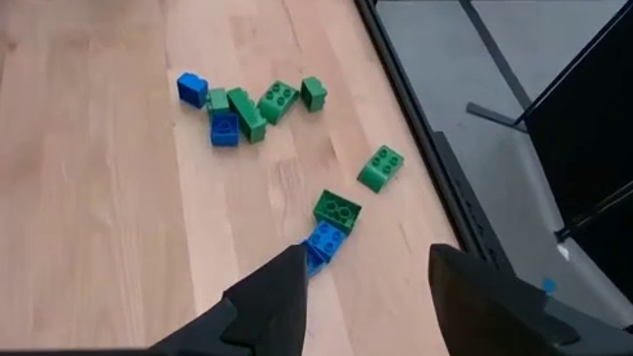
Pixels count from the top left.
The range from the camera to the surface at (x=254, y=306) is 7.1 centimetres.
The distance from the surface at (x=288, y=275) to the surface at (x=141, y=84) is 52.1 centimetres.
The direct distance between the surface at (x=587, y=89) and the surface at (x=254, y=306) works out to 172.0 centimetres.
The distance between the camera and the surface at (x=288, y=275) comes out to 8.6 centimetres.
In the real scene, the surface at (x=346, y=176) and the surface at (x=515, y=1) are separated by 237.3 centimetres, point to point.
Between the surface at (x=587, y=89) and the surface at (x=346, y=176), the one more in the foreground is the surface at (x=346, y=176).
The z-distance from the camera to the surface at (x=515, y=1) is 236.9 centimetres.
